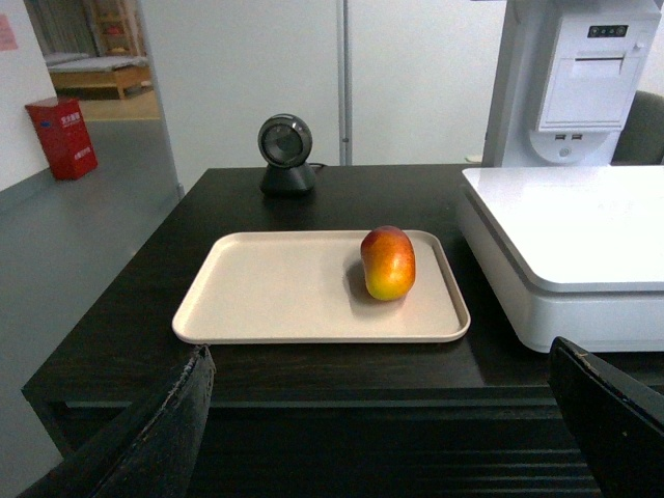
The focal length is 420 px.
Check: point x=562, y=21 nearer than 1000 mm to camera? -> Yes.
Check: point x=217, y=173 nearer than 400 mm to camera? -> No.
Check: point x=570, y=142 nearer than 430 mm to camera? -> No.
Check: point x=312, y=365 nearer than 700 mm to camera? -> Yes.
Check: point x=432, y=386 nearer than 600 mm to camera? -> Yes.
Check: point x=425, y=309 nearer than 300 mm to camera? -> No.
